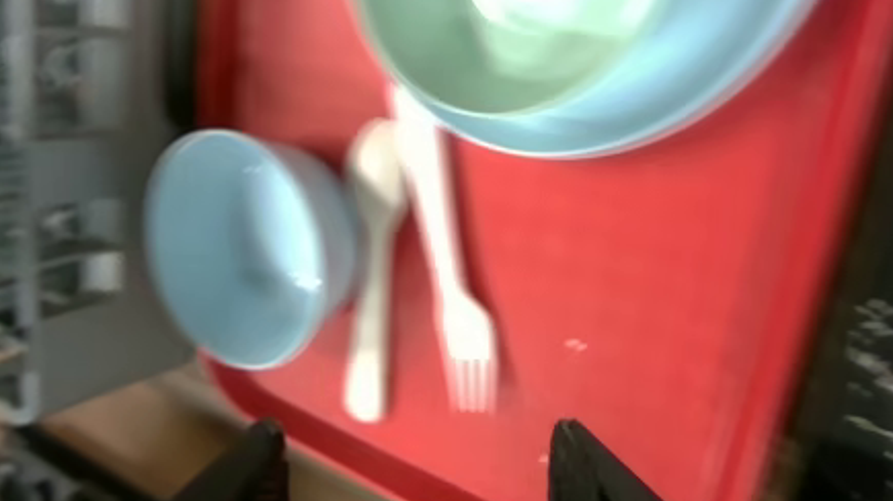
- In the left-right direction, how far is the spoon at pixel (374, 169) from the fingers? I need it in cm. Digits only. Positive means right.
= -2
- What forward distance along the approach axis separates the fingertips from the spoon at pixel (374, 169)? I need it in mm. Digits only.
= 227
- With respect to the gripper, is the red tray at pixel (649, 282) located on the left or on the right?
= right
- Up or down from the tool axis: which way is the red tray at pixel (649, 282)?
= down
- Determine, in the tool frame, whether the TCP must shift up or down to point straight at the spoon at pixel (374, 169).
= down
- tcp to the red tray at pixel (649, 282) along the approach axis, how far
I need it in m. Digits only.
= 0.16
